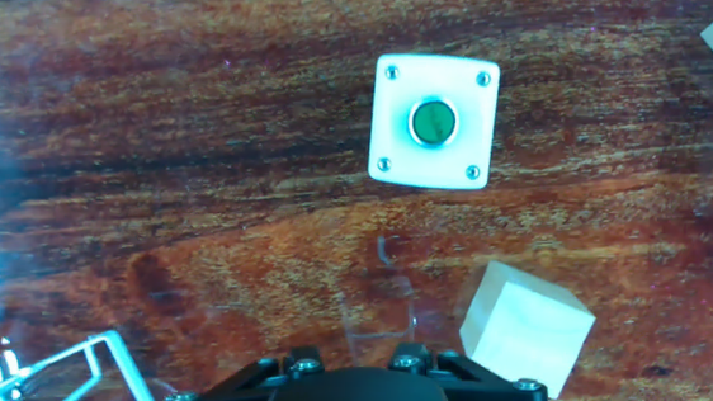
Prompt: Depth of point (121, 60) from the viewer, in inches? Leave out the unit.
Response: 16.5

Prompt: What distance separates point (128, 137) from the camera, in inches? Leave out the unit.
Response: 16.7

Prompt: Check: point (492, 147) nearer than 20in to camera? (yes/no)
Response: yes

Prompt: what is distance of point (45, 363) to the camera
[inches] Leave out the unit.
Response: 17.8

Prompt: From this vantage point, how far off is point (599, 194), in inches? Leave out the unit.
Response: 15.8

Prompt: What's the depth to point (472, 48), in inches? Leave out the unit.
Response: 15.6

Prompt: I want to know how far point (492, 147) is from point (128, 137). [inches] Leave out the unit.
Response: 10.4

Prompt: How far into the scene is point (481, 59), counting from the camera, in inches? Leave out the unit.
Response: 15.6

